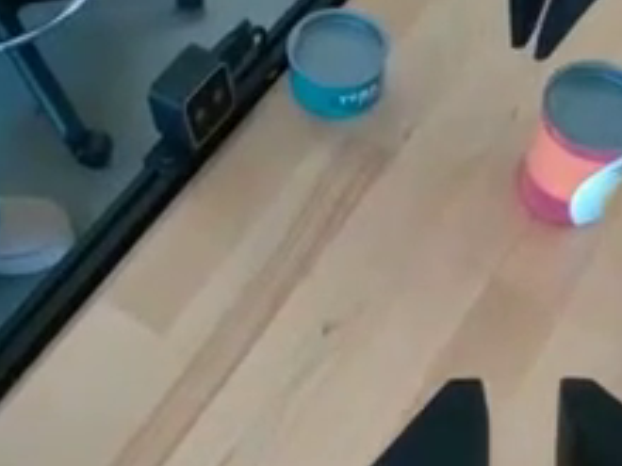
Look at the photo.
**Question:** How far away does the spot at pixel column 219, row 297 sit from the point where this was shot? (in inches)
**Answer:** ~21.4 inches

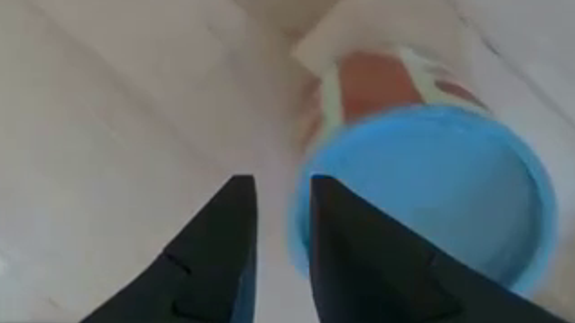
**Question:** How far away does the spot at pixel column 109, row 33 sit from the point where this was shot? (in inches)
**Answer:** ~7.5 inches

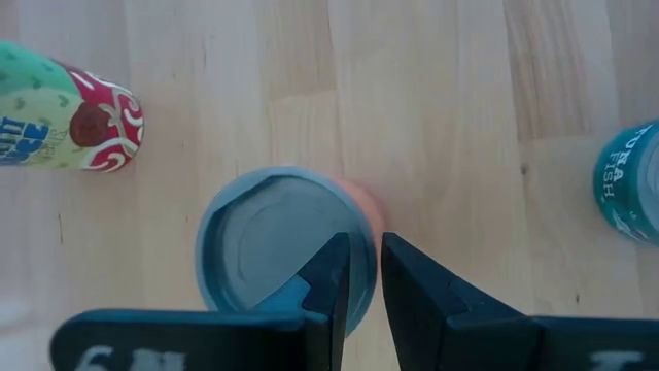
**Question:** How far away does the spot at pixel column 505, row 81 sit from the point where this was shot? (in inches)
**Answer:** ~6.9 inches

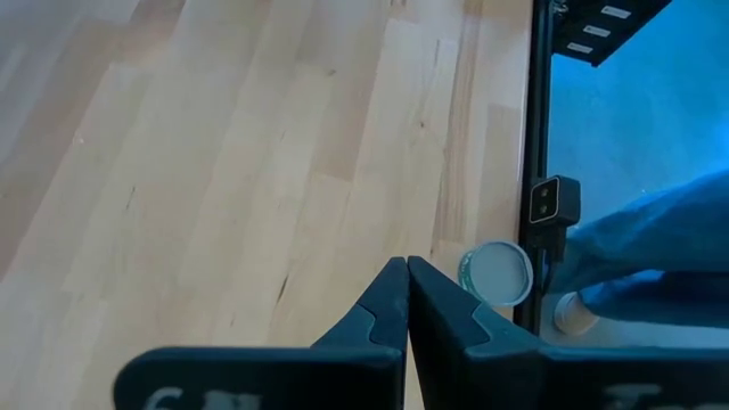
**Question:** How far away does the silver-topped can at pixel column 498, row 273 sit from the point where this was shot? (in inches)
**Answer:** ~14.0 inches

